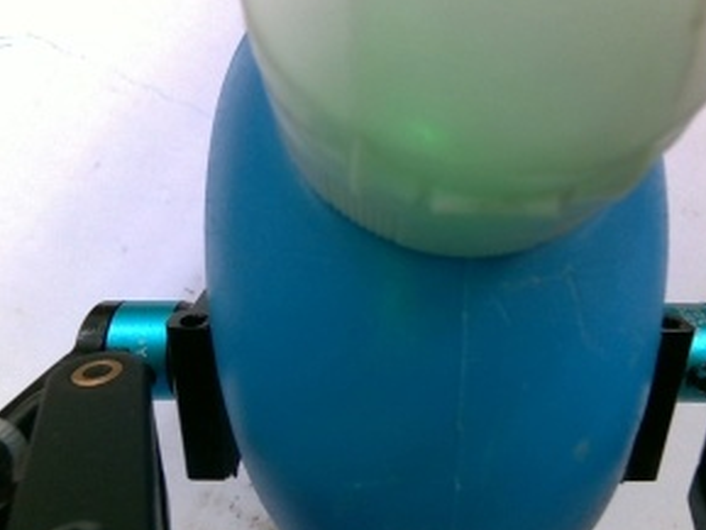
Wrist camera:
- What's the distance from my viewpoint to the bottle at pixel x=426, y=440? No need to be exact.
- 3 in.
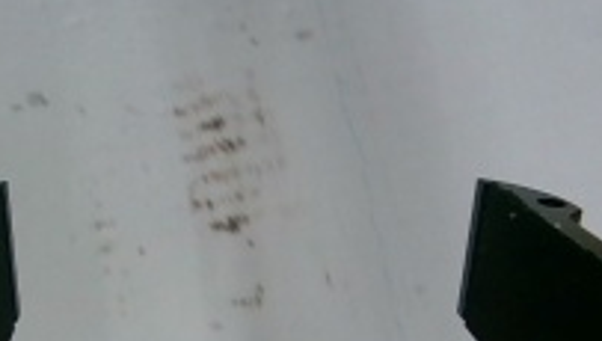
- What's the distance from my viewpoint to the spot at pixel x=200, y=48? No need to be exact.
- 12 in.
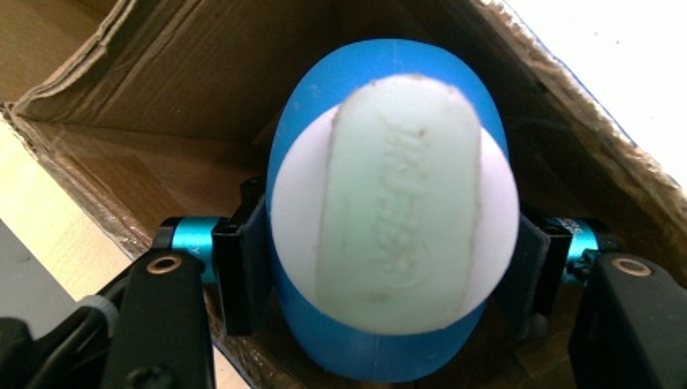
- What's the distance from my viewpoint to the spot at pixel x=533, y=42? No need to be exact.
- 3 in.
